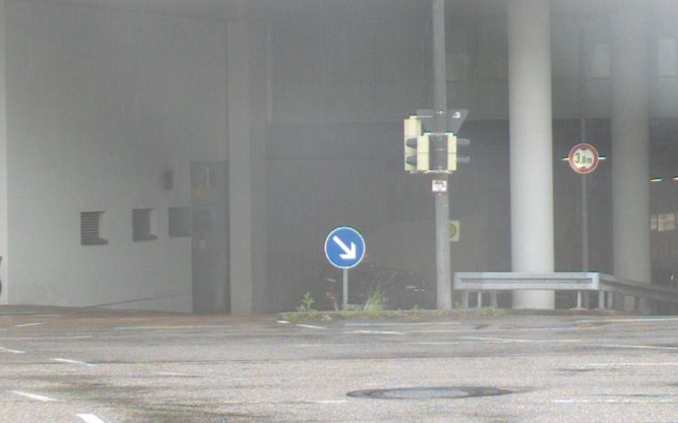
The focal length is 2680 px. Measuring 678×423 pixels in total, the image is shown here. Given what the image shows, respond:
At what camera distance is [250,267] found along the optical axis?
6023 centimetres

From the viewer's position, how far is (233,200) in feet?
195

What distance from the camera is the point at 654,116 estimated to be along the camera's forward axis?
57.1 meters

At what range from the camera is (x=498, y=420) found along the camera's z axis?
17.3 m

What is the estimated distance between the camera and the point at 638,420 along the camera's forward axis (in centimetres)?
1710

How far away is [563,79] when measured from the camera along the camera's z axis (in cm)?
4996

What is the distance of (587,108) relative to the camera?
58.5 metres

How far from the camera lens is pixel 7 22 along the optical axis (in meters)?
50.1

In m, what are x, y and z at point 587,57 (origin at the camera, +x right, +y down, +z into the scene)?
(5.43, -3.35, 58.47)

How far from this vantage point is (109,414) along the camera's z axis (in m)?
18.4

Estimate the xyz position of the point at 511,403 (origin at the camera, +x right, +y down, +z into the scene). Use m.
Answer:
(1.21, 1.33, 18.75)
